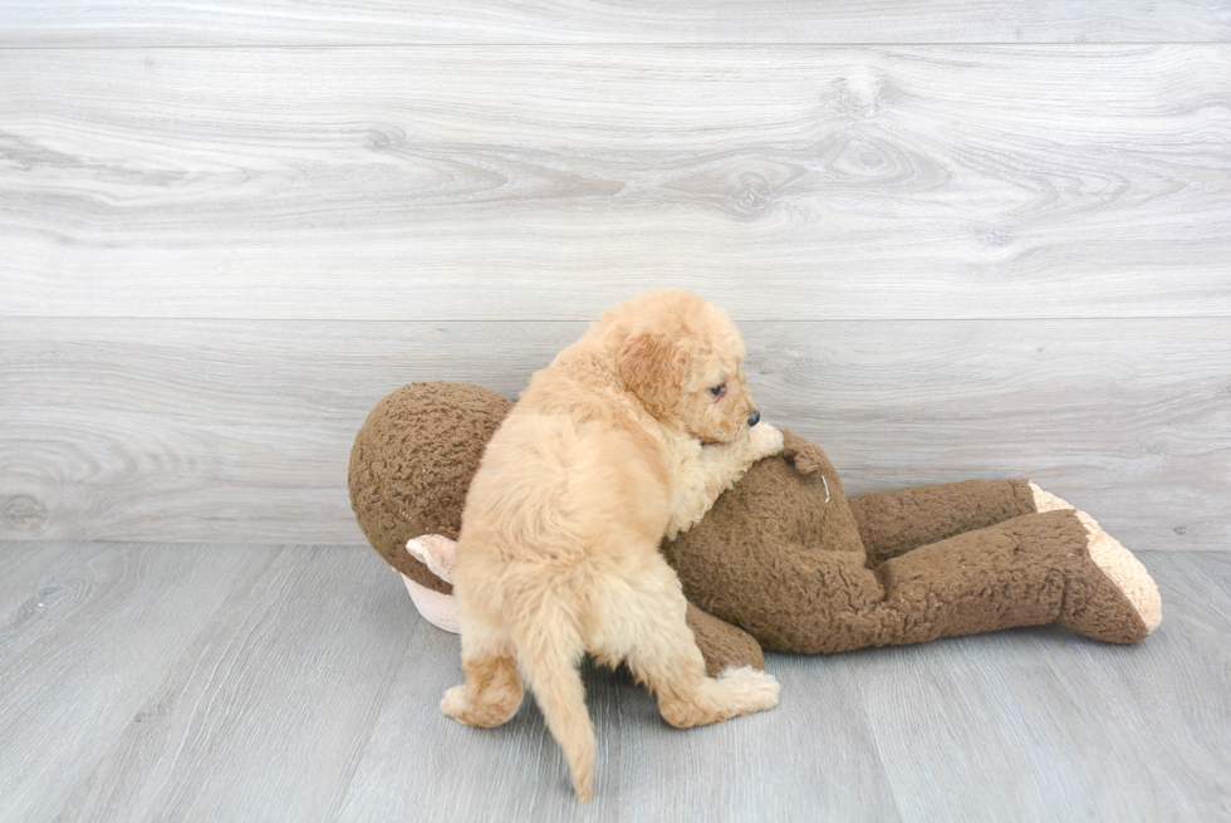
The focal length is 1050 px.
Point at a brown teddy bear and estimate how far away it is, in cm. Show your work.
Position in the image: (783, 545)
Opposite edges: (349, 483), (1160, 608)
Apparent size = √((1160 - 349)² + (608 - 483)²) = 821 px
True size ≈ 66.0 cm
Depth = focal length · true size / apparent size = 1050 · 66.0 / 821 = 84.4 cm
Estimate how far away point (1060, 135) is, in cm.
91.0
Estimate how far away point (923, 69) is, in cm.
89.9
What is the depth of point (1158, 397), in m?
0.967
